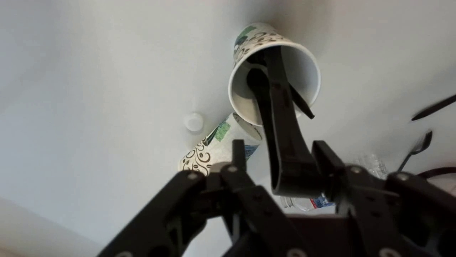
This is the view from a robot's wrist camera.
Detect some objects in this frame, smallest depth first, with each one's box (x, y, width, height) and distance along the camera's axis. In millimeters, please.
1. patterned paper cup: [229, 23, 92, 103], 258 mm
2. patterned paper cup: [178, 113, 84, 62], 362 mm
3. white bottle cap: [184, 113, 20, 19], 400 mm
4. clear plastic bottle: [280, 154, 109, 57], 450 mm

